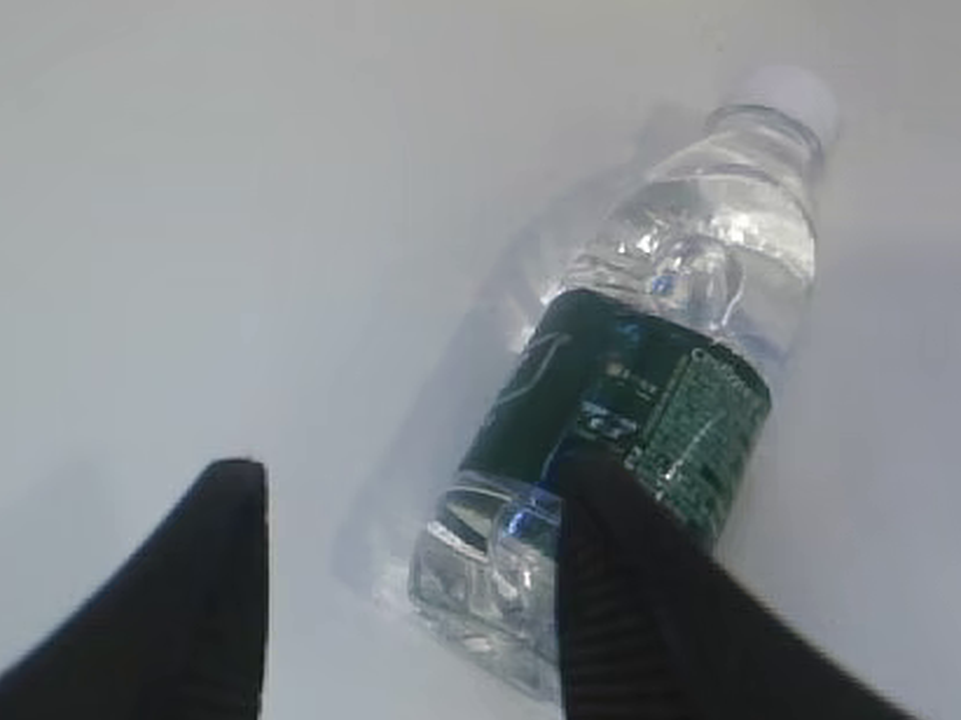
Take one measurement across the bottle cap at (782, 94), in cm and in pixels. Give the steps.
Real size: about 2.7 cm
Endpoints: (747, 77), (838, 121)
Size in the image = sqrt((838 - 747)^2 + (121 - 77)^2) = 101 px
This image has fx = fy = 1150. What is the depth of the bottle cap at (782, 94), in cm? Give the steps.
Distance from the camera = focal length * real size / size in the image = 1150 * 2.7 / 101 = 30.7 cm
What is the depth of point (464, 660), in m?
0.288
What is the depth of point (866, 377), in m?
0.320
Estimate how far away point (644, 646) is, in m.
0.088
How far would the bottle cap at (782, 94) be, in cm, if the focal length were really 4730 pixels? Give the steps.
Distance from the camera = focal length * real size / size in the image = 4730 * 2.7 / 101 = 126.4 cm
